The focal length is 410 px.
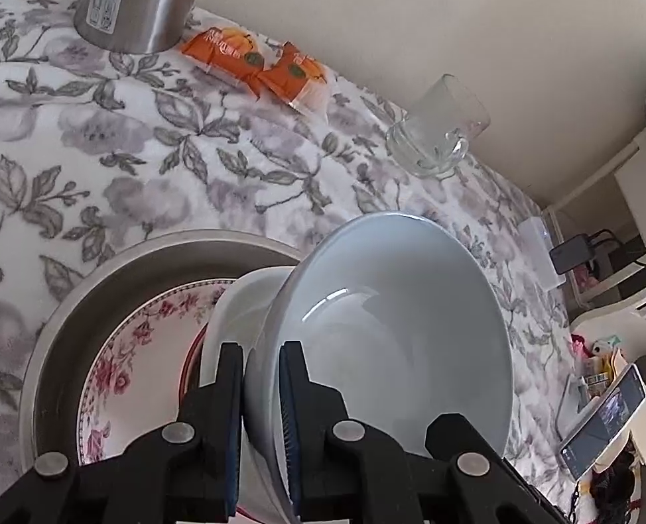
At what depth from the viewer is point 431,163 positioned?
0.464 meters

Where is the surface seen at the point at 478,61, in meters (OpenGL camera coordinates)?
(0.242, 0.289, -0.521)

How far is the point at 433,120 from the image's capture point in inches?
17.14

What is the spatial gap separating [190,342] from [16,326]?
0.369 ft

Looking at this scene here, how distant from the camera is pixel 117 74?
31.5 cm

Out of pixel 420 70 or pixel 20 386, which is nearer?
pixel 20 386

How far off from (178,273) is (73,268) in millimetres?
84

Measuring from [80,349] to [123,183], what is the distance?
0.156 metres

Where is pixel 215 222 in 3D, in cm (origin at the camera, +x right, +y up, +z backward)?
(-8.3, 3.1, -30.8)

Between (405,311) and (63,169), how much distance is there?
0.849 ft

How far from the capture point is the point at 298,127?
0.404 meters

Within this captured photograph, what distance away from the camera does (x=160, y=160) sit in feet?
0.995

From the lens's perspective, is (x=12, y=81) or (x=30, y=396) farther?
(x=12, y=81)

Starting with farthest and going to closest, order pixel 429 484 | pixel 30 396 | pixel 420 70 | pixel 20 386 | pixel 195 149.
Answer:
pixel 420 70 → pixel 195 149 → pixel 20 386 → pixel 30 396 → pixel 429 484

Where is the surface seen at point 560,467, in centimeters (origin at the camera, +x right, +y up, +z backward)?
(32.0, -26.2, -41.3)

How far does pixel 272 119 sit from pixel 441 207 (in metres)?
0.233

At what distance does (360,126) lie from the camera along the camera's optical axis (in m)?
0.474

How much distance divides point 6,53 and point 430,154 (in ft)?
1.541

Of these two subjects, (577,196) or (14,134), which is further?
(577,196)

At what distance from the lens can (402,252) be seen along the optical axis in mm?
146

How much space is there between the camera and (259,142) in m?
0.364

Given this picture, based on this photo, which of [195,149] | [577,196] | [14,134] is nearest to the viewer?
[14,134]

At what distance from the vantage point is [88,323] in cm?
17.4
